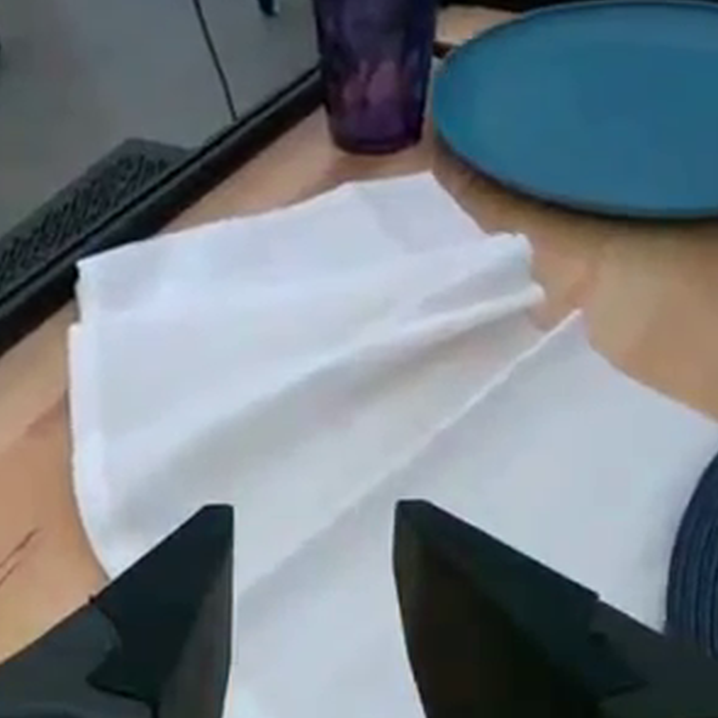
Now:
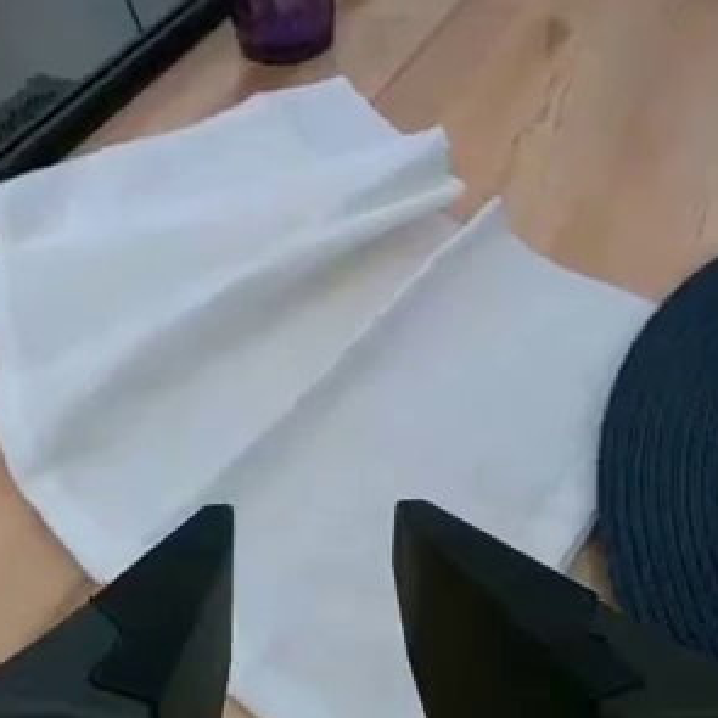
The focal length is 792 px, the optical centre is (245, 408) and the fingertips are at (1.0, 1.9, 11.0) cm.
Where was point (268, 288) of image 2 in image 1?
[347, 379]
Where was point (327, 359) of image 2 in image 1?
[401, 455]
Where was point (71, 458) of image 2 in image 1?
[146, 529]
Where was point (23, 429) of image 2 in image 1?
[102, 496]
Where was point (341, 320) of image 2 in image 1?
[417, 417]
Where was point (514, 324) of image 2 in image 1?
[588, 437]
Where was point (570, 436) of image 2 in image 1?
[640, 557]
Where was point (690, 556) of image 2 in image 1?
out of view
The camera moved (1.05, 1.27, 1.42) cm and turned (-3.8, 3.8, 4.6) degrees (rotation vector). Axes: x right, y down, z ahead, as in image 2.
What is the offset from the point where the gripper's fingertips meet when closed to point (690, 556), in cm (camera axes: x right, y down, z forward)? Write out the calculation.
Match in image 1: out of view, so can't triangulate
Estimated depth ≈ 25.3 cm
Right of the camera ≈ 14.4 cm
Down from the camera ≈ 4.8 cm
Offset = (right, down, depth) − fingertips = (14.4, 4.8, 25.3) − (1.0, 1.9, 11.0) = (13.4, 2.9, 14.3) cm
If I closed now, would that point be between the fingertips? no
